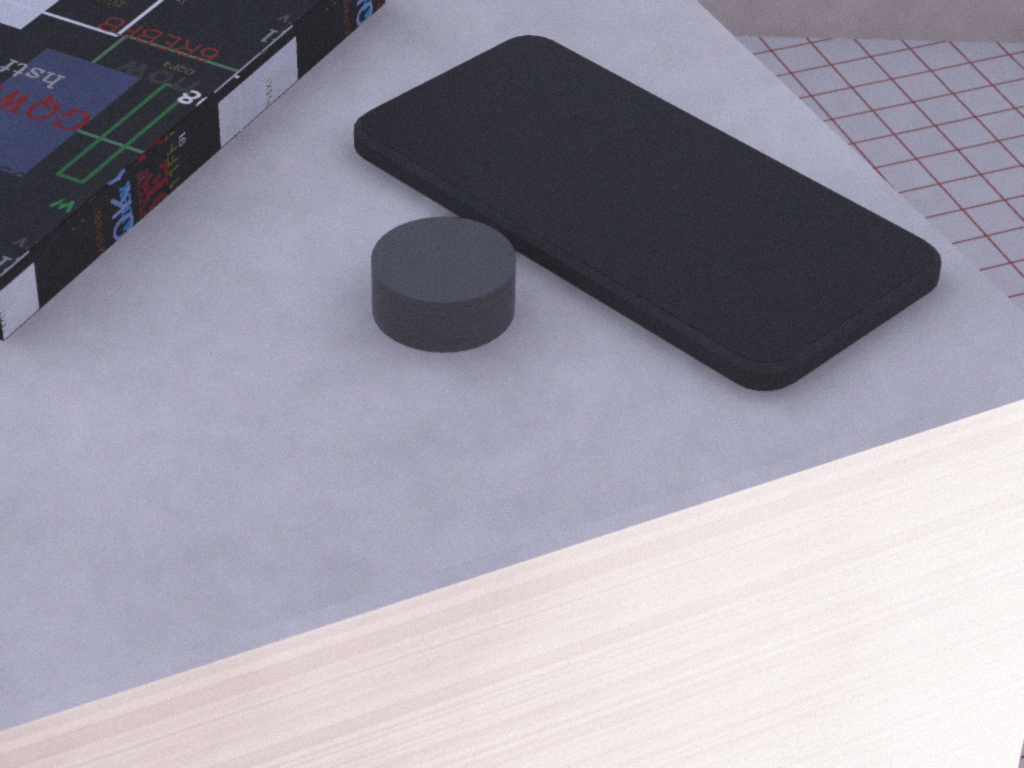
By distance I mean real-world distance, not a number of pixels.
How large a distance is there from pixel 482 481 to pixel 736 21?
2.832 metres

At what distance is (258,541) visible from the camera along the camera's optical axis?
58.0cm

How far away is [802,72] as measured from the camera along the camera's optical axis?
332.1cm

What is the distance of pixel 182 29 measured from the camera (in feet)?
2.333

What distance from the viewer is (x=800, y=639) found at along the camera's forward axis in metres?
0.637

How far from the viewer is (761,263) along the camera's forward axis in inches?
25.56

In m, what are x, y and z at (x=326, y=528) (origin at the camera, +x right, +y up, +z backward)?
(-0.041, -0.032, -0.584)

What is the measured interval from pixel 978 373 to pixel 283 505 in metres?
0.169

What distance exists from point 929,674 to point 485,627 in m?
0.143

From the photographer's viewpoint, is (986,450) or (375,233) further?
(375,233)

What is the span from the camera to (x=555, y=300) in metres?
0.650

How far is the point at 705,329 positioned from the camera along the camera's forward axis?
628 millimetres

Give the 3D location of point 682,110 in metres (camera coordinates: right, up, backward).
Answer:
(0.045, 0.072, -0.702)

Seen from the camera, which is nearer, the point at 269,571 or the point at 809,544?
the point at 269,571

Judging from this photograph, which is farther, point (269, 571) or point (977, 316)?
point (977, 316)

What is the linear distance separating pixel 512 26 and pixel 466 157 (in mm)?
80

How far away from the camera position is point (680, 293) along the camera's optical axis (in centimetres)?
63.9

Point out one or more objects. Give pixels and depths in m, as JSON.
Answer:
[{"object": "phone", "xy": [651, 210], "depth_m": 0.666}]
